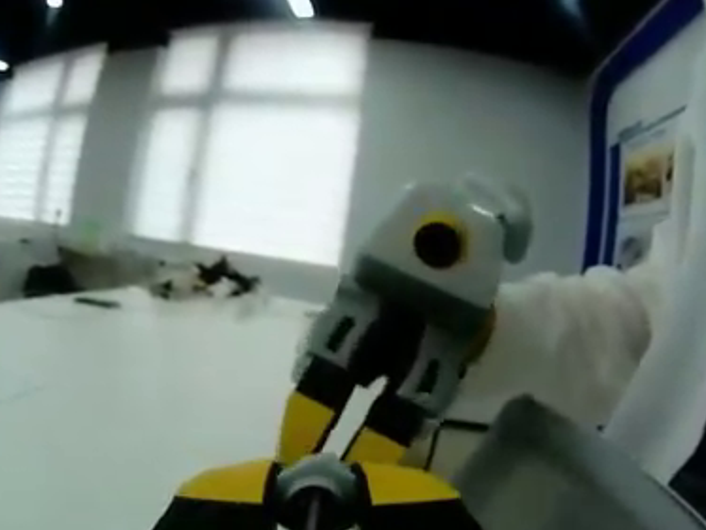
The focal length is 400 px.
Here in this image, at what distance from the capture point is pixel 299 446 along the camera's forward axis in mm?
153

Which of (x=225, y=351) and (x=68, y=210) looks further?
(x=68, y=210)

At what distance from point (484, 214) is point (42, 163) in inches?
141.91

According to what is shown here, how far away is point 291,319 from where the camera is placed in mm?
1637

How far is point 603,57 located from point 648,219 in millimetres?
1259

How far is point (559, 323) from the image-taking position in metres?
0.284

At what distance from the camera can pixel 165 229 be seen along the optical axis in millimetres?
2486

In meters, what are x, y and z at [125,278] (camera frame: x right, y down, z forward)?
(-1.541, 0.077, 2.408)

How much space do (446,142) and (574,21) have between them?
1.361 m

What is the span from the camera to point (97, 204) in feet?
8.206

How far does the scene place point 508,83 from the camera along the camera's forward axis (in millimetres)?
2326

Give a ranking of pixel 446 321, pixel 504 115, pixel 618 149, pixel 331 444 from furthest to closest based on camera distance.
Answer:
pixel 504 115
pixel 618 149
pixel 331 444
pixel 446 321

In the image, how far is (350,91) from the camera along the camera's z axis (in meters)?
2.403

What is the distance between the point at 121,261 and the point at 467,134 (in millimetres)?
2424

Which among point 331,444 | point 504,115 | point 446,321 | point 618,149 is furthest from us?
point 504,115

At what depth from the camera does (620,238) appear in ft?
6.155

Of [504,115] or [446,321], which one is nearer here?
[446,321]

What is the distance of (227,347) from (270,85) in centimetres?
199.8

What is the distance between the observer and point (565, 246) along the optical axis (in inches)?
92.09

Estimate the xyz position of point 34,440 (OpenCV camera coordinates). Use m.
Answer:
(-0.420, 0.233, 0.369)

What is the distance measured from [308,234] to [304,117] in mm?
758

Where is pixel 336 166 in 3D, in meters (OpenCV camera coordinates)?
(-0.093, -0.607, 2.423)

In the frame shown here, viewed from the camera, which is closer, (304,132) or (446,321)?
(446,321)
